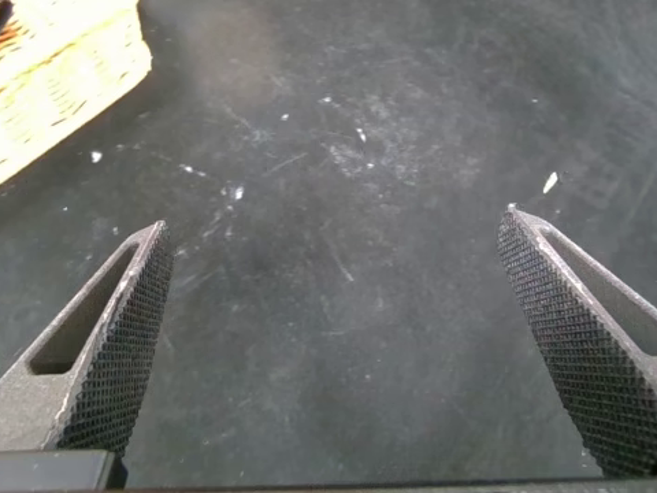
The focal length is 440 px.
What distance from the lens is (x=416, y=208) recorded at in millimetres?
308

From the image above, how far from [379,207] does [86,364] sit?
0.801ft

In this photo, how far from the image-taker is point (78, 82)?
0.812 ft

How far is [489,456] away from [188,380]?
17.7cm

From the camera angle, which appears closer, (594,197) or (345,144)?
(345,144)

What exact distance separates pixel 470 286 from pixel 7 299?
274 mm

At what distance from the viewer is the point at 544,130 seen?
1.186 ft

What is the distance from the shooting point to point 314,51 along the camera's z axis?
33.5 cm

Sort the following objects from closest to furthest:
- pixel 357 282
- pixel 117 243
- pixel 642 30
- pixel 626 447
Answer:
pixel 626 447 < pixel 117 243 < pixel 357 282 < pixel 642 30

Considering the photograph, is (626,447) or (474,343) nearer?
(626,447)

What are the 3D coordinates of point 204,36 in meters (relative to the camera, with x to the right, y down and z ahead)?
(-0.091, -0.154, 0.316)

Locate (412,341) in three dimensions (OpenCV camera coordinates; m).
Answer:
(0.051, 0.058, 0.274)

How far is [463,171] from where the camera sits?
1.077ft

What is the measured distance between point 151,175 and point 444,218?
7.72 inches

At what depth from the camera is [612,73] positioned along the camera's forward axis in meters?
0.403

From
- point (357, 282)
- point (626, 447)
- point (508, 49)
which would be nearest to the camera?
point (626, 447)

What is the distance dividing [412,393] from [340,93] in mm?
213

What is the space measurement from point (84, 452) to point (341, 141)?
0.277 m

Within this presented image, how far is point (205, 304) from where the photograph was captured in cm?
25.1

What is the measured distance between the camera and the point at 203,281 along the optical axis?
255mm

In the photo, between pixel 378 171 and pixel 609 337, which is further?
pixel 378 171

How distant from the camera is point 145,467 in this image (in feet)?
0.705

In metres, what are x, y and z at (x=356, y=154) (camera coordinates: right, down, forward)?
(0.019, -0.065, 0.312)
